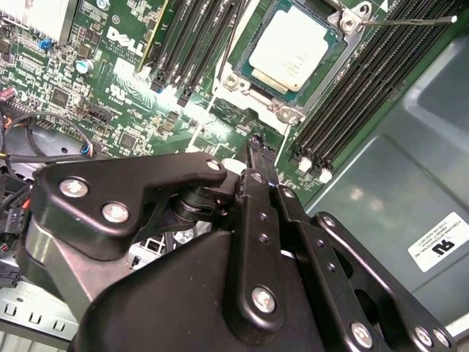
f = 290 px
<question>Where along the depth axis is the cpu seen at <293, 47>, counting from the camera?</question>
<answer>approximately 191 millimetres</answer>
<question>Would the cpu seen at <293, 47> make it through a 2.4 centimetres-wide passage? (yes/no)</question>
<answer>no</answer>
